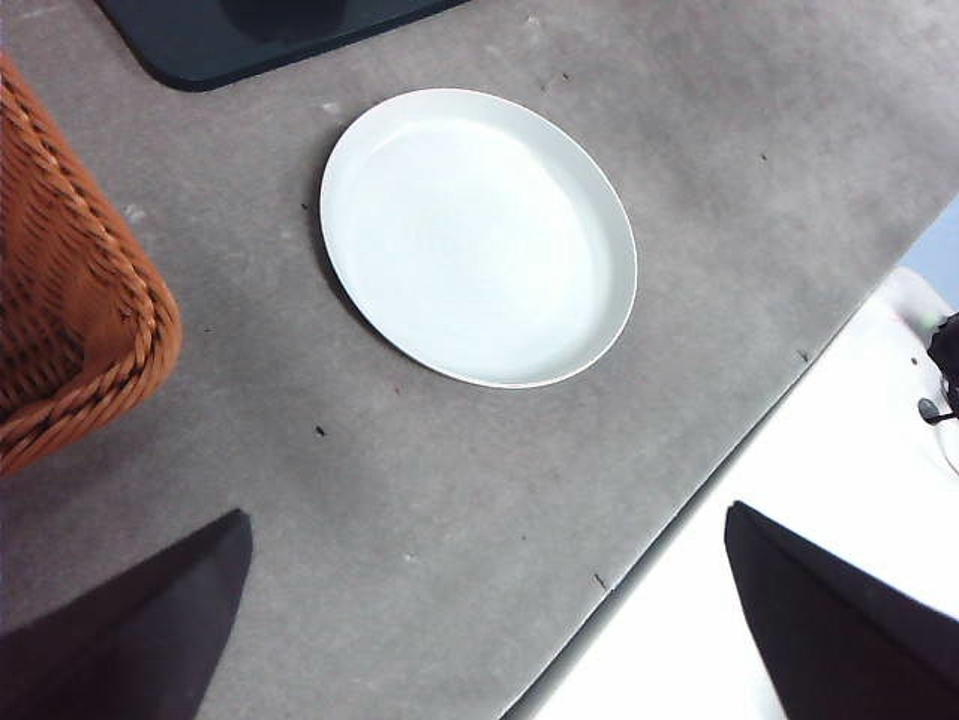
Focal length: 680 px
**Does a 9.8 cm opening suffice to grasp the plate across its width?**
No

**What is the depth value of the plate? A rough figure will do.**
39 cm

